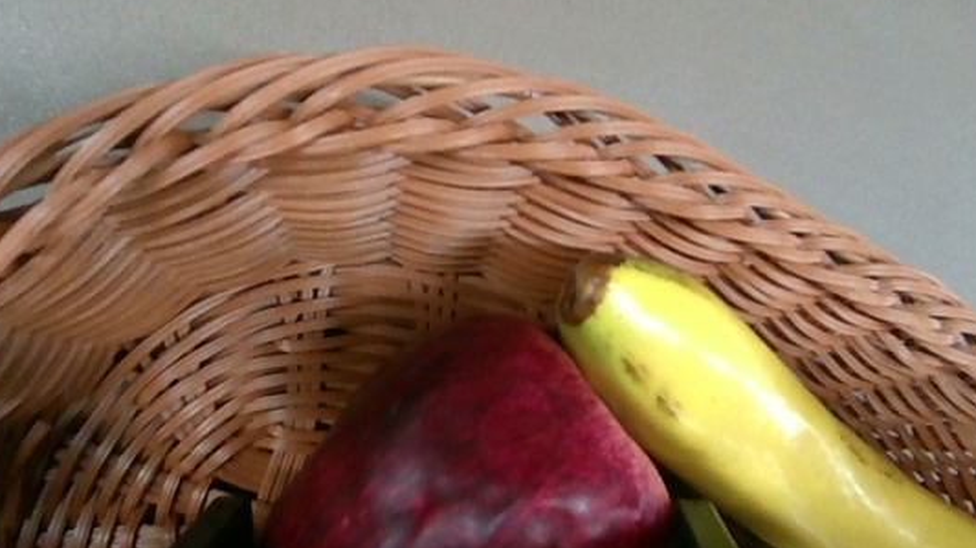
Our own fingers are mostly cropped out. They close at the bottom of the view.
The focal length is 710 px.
L/R of the banana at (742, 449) w.r.t. gripper: right
TCP lateral offset to the apple: 4 mm to the right
the banana vertical displacement from end effector boresight, wrist camera: 26 mm up
